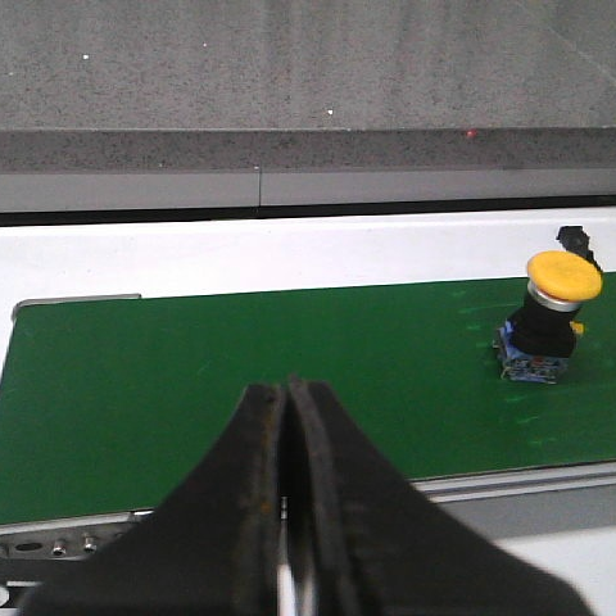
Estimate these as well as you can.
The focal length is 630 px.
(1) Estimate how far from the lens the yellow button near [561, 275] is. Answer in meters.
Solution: It's 0.337 meters away.
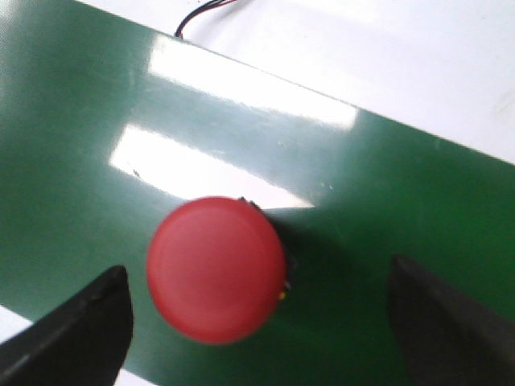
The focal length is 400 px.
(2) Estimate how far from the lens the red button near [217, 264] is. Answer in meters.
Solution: It's 0.106 meters away.
